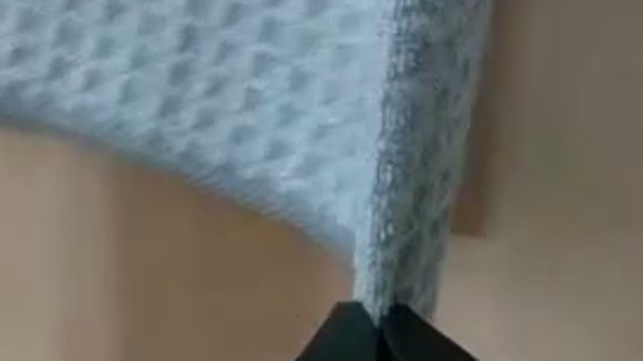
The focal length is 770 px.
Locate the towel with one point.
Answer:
[390, 274]

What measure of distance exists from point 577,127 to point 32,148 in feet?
0.354

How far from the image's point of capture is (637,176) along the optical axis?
15.0cm

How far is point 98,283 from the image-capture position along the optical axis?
16.0cm

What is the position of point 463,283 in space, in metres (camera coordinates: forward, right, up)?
(0.156, 0.029, -0.021)

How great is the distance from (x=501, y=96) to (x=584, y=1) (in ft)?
0.073

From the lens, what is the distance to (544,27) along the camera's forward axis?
0.476 ft

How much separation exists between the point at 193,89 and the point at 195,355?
5.6 cm

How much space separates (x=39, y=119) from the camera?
0.497 feet

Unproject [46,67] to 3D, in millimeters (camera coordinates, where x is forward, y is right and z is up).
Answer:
(149, -54, 22)

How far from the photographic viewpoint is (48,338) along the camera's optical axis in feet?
0.537

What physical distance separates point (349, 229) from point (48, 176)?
6.2 centimetres

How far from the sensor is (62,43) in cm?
14.9

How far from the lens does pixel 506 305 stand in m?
0.156

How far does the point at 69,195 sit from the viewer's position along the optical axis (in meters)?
0.157
